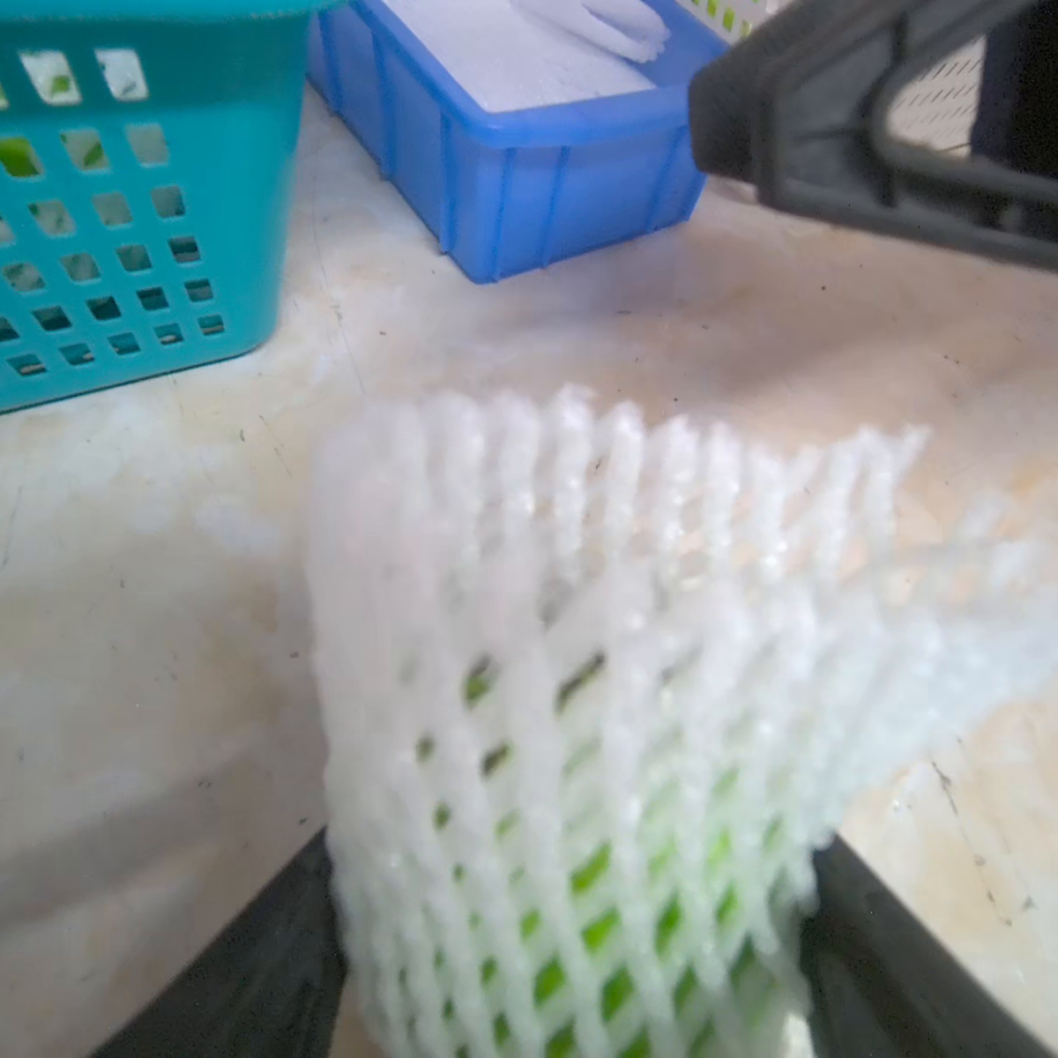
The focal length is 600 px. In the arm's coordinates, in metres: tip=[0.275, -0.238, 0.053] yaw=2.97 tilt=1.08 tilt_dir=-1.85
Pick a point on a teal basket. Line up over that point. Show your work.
Teal basket: at (5, 192)
Where the gripper would land: (530, 887)
Offset right in the image: about -0.112 m
Offset up in the image: about 0.097 m
Image right, in the arm's axes = (cos(yaw), sin(yaw)) = (cos(2.97), sin(2.97)) = (-0.985, 0.171)
Image up, in the arm's axes = (-sin(yaw), cos(yaw)) = (-0.171, -0.985)
Move = offset right * image right + offset up * image up = -0.112 * (-0.985, 0.171) + 0.097 * (-0.171, -0.985) = (0.094, -0.115) m
Goal = tip + move = (0.275, -0.238) + (0.094, -0.115) = (0.369, -0.353) m
Distance to move = sqrt(0.094^2 + (-0.115)^2) = 0.149 m
Already lined up (within 0.02 m)? 0.149 >= 0.02, so no
